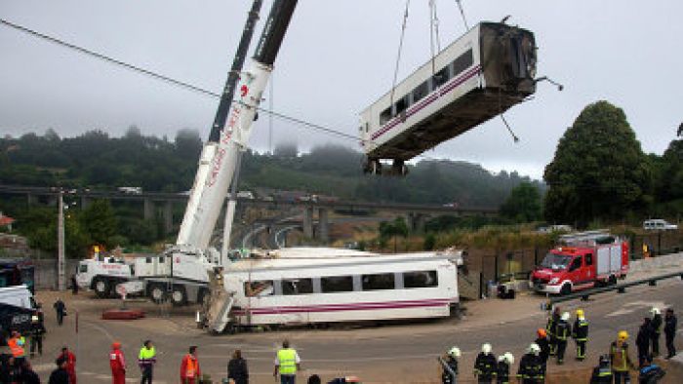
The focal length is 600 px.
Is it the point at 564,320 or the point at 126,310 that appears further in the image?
the point at 126,310

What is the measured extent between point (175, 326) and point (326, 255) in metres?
7.20

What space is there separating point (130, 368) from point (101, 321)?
10547 mm

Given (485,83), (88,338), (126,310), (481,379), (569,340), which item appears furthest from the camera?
(126,310)

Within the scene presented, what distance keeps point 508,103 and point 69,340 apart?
18.2 meters

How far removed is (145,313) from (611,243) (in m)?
22.8

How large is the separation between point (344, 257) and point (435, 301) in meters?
4.29

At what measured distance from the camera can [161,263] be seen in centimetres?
2878

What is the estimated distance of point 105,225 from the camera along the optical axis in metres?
54.8

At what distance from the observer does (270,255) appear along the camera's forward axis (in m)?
25.2

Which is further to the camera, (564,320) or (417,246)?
(417,246)

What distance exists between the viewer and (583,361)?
16812mm

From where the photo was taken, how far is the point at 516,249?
132 feet

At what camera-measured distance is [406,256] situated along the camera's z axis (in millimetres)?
22484

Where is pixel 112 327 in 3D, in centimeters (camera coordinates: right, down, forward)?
(-978, 582, 2583)

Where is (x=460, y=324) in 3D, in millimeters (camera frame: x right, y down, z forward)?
(4463, 4977, 22750)

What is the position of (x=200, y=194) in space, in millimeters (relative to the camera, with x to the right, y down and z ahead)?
(-6266, 108, 26859)

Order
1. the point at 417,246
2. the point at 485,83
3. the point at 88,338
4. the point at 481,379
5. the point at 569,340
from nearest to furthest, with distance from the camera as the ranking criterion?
the point at 481,379, the point at 485,83, the point at 569,340, the point at 88,338, the point at 417,246

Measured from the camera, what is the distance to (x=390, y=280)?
22.5 metres

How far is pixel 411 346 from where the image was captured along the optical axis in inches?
778

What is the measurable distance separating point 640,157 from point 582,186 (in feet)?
16.7

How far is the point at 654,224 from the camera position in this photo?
144ft

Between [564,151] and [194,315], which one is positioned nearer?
[194,315]
